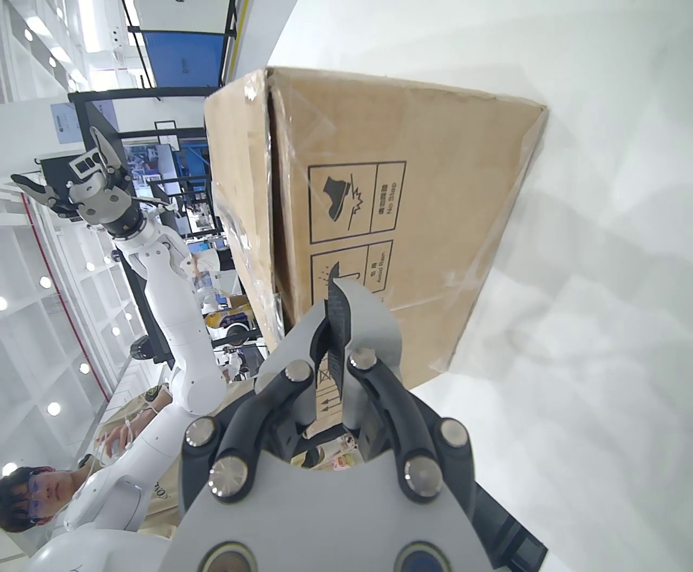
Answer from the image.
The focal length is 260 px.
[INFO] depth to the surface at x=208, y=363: 53.3cm
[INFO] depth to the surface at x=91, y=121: 60.4cm
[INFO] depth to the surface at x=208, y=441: 6.6cm
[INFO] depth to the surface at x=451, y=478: 6.1cm
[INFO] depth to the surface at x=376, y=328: 9.4cm
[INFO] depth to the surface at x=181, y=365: 52.2cm
